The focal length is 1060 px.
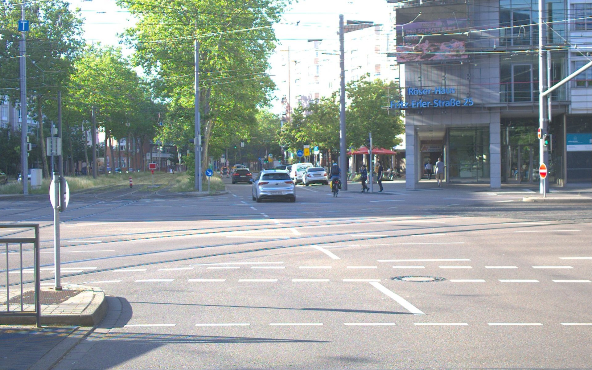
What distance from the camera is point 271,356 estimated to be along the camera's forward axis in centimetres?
855

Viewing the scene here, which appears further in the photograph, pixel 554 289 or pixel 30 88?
pixel 30 88

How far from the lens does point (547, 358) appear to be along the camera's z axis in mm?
8592

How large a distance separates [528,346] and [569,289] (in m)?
4.55

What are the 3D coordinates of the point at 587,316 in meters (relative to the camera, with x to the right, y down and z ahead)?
(3.06, 1.40, 11.01)

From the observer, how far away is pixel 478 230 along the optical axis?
25036mm

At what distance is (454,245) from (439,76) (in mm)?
45235

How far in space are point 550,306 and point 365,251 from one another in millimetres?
7133

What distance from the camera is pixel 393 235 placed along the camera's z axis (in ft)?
77.0

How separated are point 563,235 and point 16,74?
5297cm

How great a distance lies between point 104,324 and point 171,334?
1.00m

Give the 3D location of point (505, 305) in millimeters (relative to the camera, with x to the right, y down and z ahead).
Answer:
(2377, 1382, 11865)

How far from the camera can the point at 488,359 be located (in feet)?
27.8

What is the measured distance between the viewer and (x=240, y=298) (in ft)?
40.5

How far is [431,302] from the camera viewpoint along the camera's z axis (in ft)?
39.5

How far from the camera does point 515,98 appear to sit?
6118 cm

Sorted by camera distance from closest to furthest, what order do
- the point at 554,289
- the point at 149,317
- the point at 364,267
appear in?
1. the point at 149,317
2. the point at 554,289
3. the point at 364,267

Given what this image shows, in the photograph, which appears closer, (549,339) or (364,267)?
(549,339)

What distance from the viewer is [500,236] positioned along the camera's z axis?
22105 millimetres

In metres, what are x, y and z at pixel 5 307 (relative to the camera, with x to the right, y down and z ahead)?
(-2.97, 1.29, 10.86)

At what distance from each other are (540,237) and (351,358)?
14.1m

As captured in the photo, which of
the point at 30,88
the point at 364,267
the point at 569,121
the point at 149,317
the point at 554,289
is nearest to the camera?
the point at 149,317

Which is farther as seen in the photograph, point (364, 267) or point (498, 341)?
point (364, 267)
